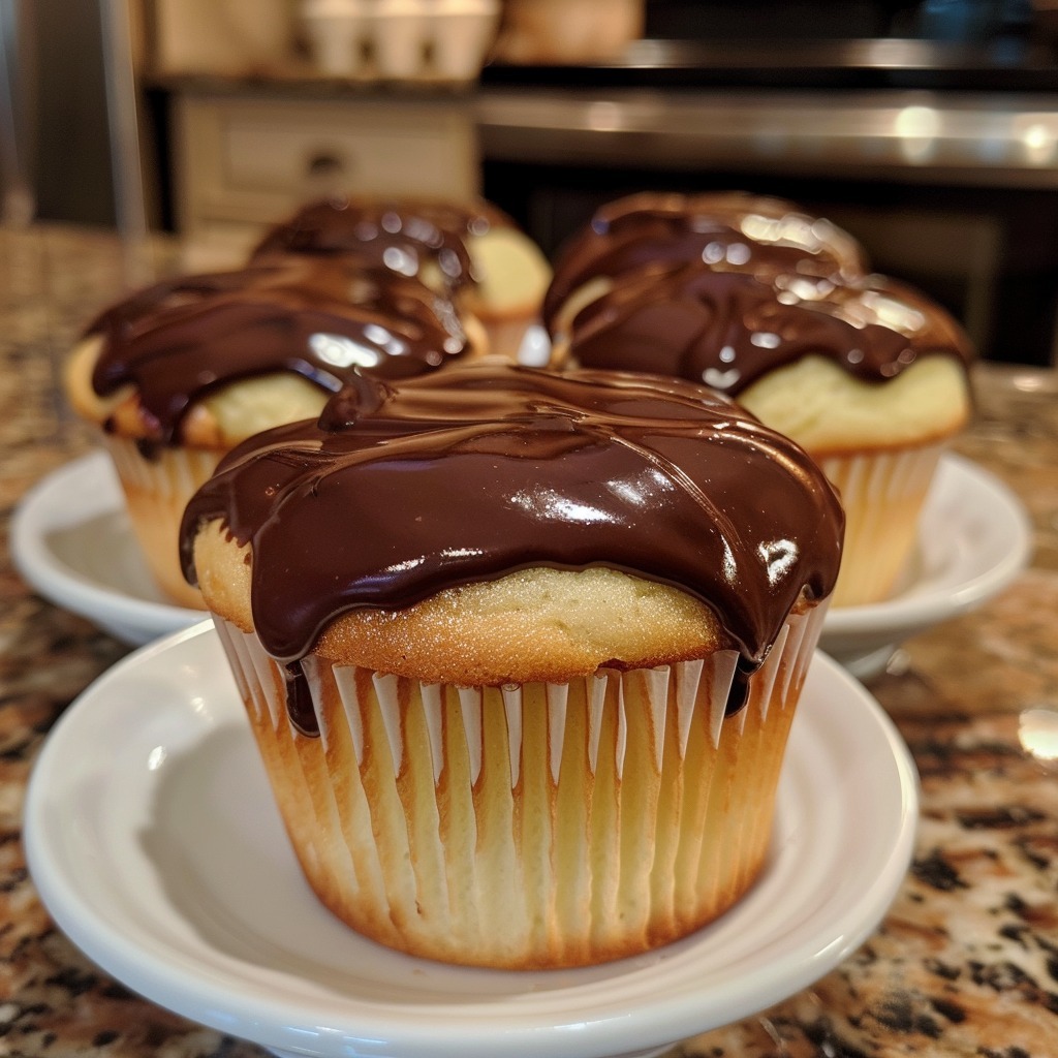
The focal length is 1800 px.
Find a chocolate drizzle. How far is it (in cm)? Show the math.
Location: (520, 500)
Edges: (191, 500), (837, 500)
Size in pixels = 837 - 191 = 646 px
Physical size ~ 7.1 cm
Distance from the camera = focal length * physical size / size in pixels = 1800 * 7.1 / 646 = 19.8 cm
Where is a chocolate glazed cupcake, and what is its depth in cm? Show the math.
Location: (520, 649)
Edges: (213, 479), (774, 797)
Size in pixels = sqrt((774 - 213)**2 + (797 - 479)**2) = 645 px
Physical size ~ 7.4 cm
Distance from the camera = focal length * physical size / size in pixels = 1800 * 7.4 / 645 = 20.7 cm
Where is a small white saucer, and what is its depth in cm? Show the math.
Location: (939, 567)
Edges: (846, 666), (1009, 491)
Size in pixels = sqrt((1009 - 846)**2 + (666 - 491)**2) = 239 px
Physical size ~ 4.0 cm
Distance from the camera = focal length * physical size / size in pixels = 1800 * 4.0 / 239 = 30.1 cm
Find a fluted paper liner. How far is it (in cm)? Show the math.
Location: (529, 800)
Edges: (279, 804), (775, 791)
Size in pixels = sqrt((775 - 279)**2 + (804 - 791)**2) = 496 px
Physical size ~ 5.9 cm
Distance from the camera = focal length * physical size / size in pixels = 1800 * 5.9 / 496 = 21.4 cm
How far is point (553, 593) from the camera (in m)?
0.20
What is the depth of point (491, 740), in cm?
20.5
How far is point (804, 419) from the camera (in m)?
0.29
